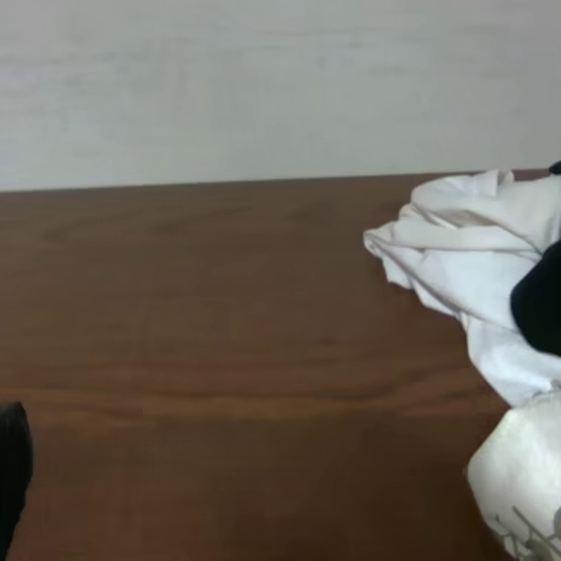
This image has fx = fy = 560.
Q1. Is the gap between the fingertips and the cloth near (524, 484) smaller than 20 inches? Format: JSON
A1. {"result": true}

